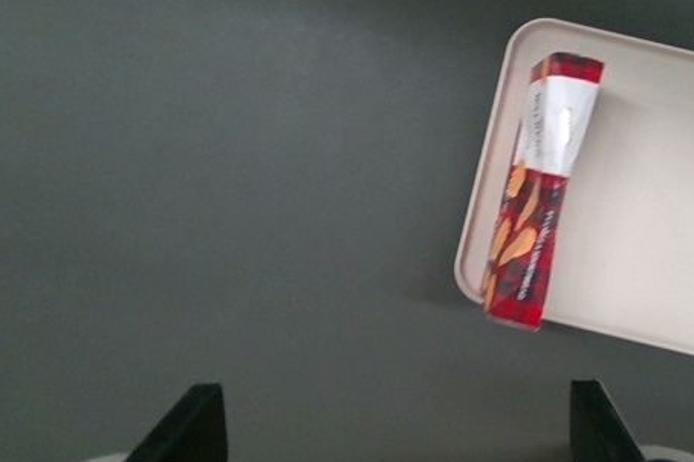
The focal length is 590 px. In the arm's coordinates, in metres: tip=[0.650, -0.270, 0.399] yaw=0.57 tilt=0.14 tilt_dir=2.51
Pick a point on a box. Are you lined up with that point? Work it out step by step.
Box: at (537, 188)
Spot straight below the gripper: (443, 237)
Gap right in the picture ≈ 0.077 m
Gap up in the picture ≈ 0.047 m
Picture right, in the arm's axes = (cos(yaw), sin(yaw)) = (cos(0.57), sin(0.57)) = (0.842, 0.540)
Picture up, in the arm's axes = (-sin(yaw), cos(yaw)) = (-0.540, 0.842)
Move = gap right × picture right + gap up × picture up = 0.077 × (0.842, 0.540) + 0.047 × (-0.540, 0.842) = (0.039, 0.081) m
Target = tip + move = (0.650, -0.270) + (0.039, 0.081) = (0.689, -0.189) m
Length of the move = √(0.039² + 0.081²) = 0.090 m
Lined up (within 0.02 m)? 0.090 ≥ 0.02, so no
